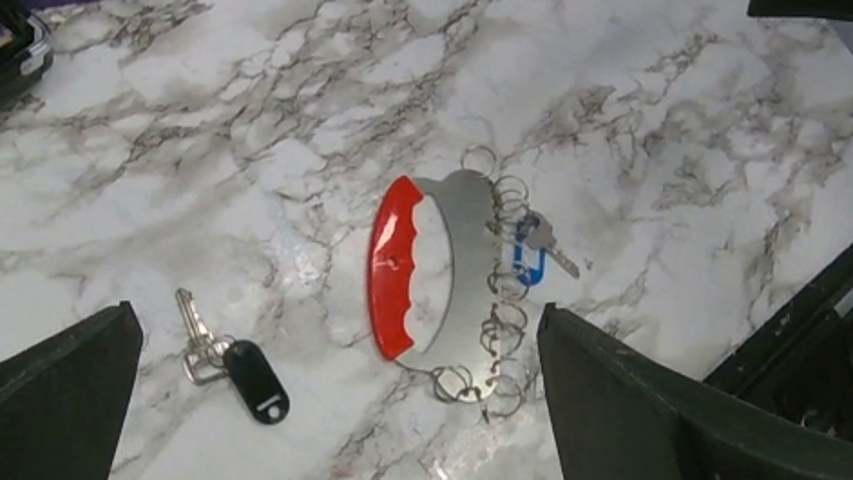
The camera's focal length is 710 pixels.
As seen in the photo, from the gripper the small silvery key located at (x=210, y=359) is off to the left.
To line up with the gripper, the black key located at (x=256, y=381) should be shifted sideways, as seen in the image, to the right.
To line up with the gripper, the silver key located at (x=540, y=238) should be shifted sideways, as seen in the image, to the left.
